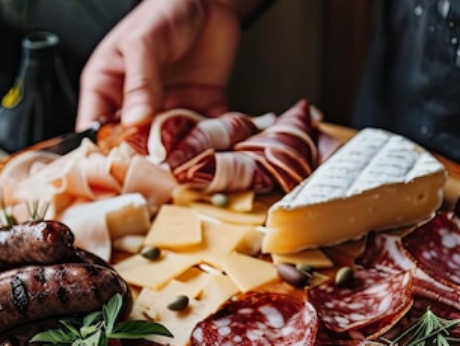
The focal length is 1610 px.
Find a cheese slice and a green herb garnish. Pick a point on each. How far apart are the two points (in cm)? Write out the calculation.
Cheese slice: pixel (358, 194), depth ≈ 92.5 cm
Green herb garnish: pixel (85, 339), depth ≈ 81.3 cm
Offset in the image plane ≈ 17.0 cm
Depth offset = 92.5 − 81.3 = 11.2 cm
Straight-line distance = √(offset in the image plane² + depth offset²) = √(17.0² + 11.2²) = 20.4 cm
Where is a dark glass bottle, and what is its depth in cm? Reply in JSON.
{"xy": [30, 101], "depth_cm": 112.5}
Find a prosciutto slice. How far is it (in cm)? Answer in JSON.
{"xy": [285, 147], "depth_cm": 98.5}
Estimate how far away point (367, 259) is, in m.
0.931
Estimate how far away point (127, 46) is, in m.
1.045
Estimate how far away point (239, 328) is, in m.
0.852
